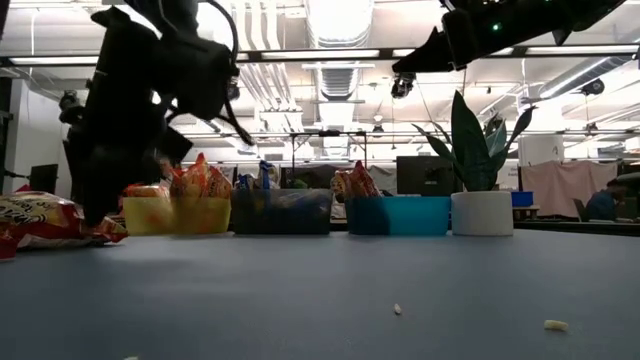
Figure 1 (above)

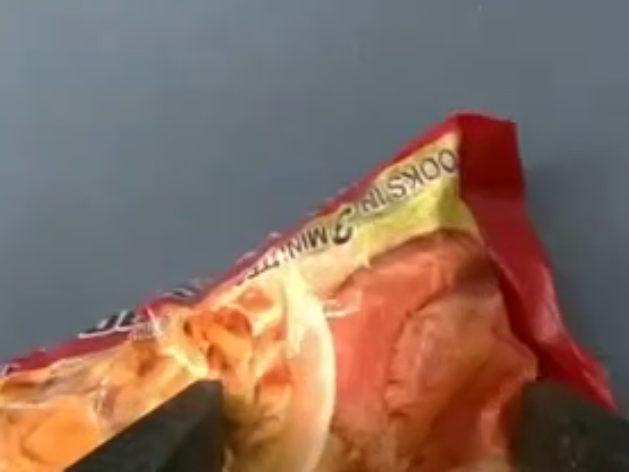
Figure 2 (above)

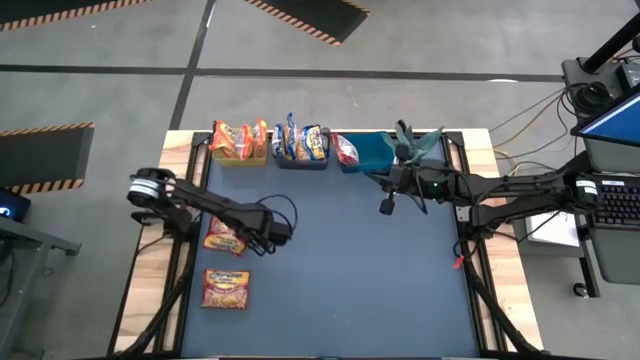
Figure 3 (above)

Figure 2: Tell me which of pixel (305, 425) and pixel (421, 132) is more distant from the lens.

pixel (421, 132)

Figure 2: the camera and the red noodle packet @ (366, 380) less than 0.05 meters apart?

no

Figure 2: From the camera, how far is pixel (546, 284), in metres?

0.103 meters

